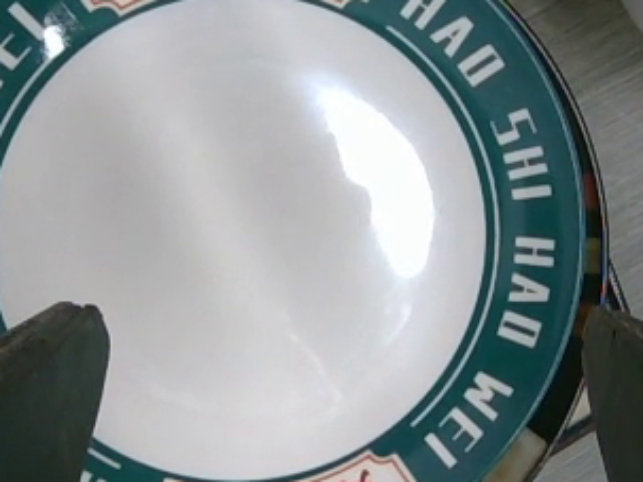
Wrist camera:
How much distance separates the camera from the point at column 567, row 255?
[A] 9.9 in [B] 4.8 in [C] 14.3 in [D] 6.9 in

[A]

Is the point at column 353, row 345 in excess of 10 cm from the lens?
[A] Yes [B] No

[A]

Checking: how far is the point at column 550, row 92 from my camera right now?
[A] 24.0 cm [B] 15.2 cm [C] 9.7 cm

[A]

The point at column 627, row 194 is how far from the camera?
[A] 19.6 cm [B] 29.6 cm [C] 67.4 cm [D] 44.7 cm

[B]

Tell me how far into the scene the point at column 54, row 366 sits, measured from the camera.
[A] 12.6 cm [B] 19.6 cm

[A]

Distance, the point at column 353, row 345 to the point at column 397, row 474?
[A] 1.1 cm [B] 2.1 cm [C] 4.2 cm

[C]

